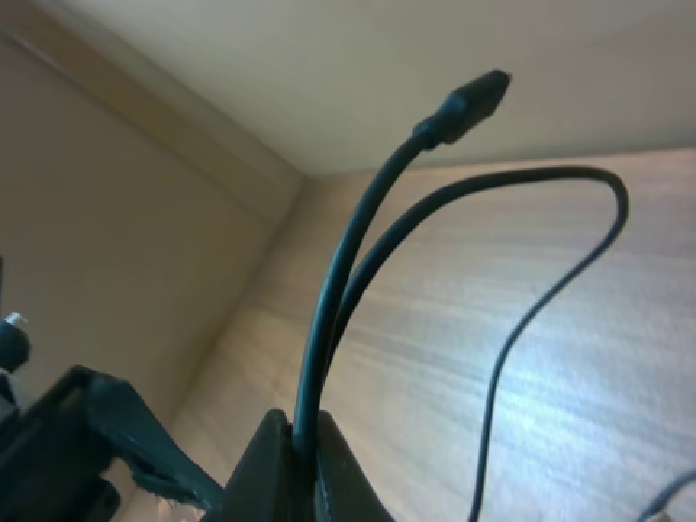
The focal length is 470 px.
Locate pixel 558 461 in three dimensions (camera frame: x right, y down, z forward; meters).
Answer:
(0.152, 0.146, 0.356)

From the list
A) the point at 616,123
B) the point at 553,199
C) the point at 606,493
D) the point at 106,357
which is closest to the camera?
the point at 606,493

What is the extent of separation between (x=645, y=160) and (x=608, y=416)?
0.726 ft

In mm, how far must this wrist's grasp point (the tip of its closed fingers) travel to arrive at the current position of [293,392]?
558

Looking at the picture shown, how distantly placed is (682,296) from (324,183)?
2.010ft

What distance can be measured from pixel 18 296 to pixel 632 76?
0.841 m

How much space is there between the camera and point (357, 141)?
69.2 cm

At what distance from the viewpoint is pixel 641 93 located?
0.385m

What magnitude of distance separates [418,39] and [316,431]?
17.08 inches

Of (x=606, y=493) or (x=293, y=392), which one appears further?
(x=293, y=392)

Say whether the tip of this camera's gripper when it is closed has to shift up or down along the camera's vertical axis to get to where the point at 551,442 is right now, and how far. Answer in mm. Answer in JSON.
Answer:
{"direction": "down", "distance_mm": 101}

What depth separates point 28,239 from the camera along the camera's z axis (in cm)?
70.8

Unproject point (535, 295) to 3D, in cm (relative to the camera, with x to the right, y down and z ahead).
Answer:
(16.7, 3.1, 43.9)

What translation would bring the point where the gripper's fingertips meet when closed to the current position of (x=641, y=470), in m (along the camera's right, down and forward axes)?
(0.197, 0.100, 0.225)

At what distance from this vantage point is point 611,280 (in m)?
0.395

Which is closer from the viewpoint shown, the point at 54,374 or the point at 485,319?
the point at 485,319

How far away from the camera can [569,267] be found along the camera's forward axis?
42.7 centimetres

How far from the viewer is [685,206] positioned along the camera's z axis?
38.2 centimetres

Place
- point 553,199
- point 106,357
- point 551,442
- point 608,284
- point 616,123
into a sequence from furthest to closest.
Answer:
1. point 106,357
2. point 553,199
3. point 616,123
4. point 608,284
5. point 551,442

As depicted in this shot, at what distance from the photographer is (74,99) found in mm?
720

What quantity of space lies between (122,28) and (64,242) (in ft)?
1.163

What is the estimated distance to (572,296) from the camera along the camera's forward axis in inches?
16.26

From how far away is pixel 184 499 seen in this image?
0.202 meters

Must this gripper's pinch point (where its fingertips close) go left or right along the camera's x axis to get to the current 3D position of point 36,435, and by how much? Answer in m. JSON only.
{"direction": "left", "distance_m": 0.120}

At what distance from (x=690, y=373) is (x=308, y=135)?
58.3 centimetres

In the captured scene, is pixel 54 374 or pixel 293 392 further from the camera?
pixel 54 374

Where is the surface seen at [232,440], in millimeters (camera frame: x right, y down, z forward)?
(-171, 265, 681)
